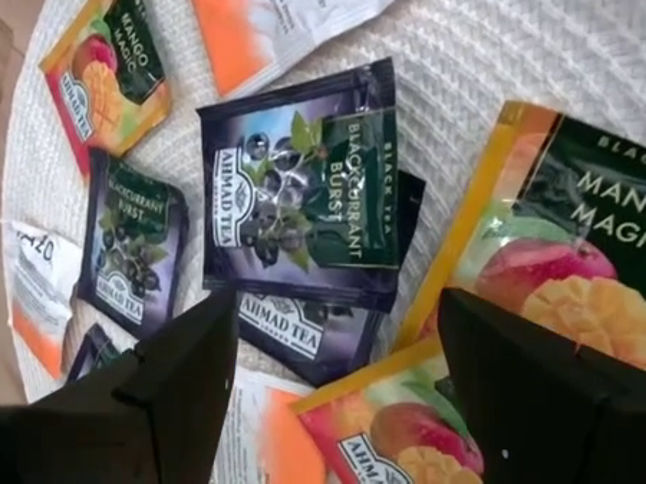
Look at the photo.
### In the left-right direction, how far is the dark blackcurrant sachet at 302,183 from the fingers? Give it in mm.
Left: 11 mm.

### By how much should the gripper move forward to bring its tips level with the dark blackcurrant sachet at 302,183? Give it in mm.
44 mm.

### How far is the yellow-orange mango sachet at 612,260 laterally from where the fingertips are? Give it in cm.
Right: 5.6 cm.

